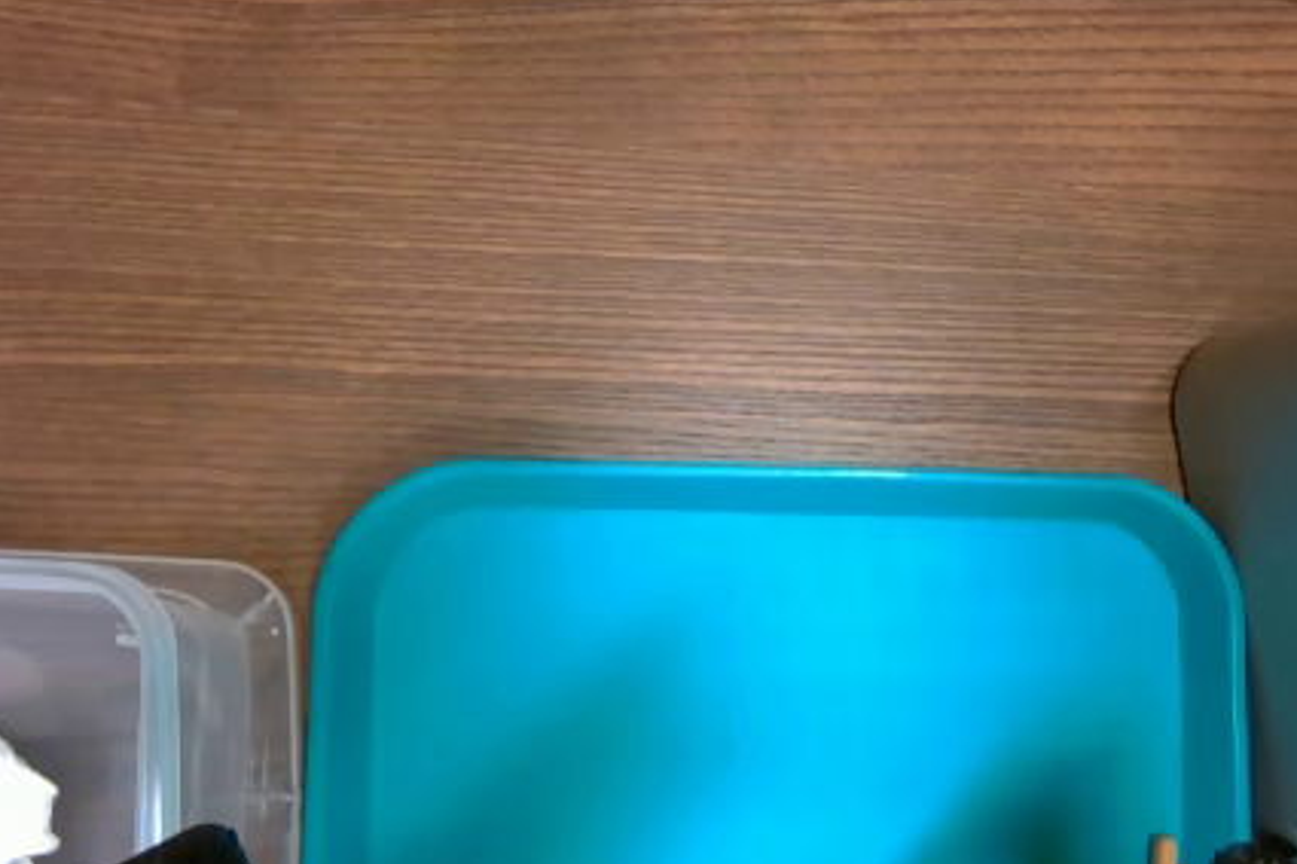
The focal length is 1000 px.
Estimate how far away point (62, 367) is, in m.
0.298
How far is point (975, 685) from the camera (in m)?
0.334
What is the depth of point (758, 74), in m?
0.341
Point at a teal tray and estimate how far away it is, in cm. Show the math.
Position in the image: (770, 728)
Endpoints: (309, 769), (1243, 769)
Apparent size = 1243 − 309 = 934 px
True size ≈ 29.9 cm
Depth = focal length × true size ÷ apparent size = 1000 × 29.9 ÷ 934 = 32.0 cm
